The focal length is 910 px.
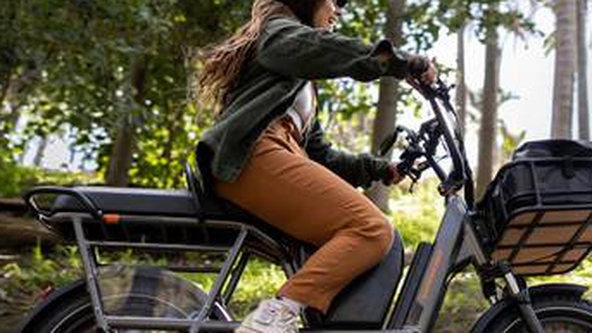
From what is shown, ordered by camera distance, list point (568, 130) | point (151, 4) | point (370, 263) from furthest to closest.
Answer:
point (568, 130) > point (151, 4) > point (370, 263)

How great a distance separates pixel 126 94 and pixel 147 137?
2091 mm

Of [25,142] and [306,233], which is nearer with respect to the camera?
[306,233]

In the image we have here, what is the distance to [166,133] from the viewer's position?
12418 millimetres

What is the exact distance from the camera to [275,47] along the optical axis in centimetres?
339

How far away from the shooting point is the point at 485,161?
585 inches

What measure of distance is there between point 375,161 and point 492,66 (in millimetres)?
11627

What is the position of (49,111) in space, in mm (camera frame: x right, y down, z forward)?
(-2720, -606, 10327)

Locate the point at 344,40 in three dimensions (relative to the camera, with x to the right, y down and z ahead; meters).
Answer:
(0.18, -0.46, 3.29)

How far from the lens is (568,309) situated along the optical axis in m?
3.42

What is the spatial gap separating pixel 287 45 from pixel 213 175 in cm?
55

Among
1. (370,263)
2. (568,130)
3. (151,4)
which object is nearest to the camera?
(370,263)

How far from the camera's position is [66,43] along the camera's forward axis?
8.36 m

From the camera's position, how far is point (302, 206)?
3.37 m

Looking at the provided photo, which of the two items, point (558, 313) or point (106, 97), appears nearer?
point (558, 313)

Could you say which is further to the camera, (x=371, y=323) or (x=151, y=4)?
(x=151, y=4)

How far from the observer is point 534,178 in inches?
126

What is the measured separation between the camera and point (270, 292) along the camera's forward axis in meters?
6.79

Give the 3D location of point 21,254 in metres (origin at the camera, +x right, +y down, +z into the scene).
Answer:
(-2.63, 0.85, 8.96)

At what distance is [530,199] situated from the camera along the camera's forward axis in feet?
10.5

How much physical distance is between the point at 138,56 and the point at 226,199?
606 cm

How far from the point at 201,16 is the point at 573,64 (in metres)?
4.63

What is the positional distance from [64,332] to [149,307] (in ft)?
1.08
